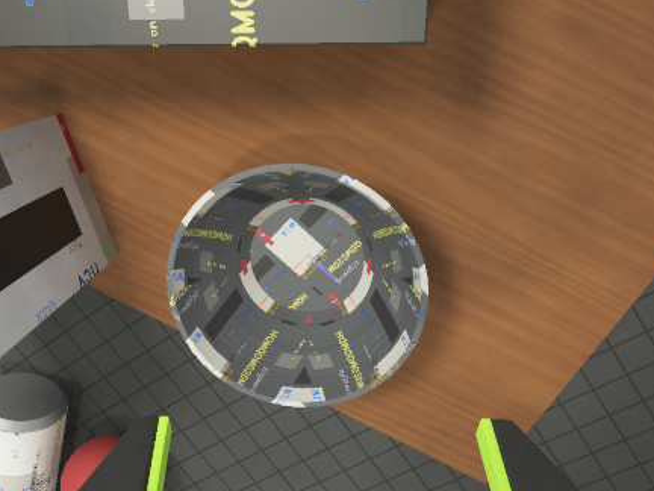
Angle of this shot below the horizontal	70 deg
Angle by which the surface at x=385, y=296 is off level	57 deg
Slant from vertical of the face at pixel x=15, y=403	0 deg
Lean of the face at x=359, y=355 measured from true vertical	30 deg
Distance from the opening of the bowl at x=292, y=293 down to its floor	4.6cm
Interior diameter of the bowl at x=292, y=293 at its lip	11.4cm
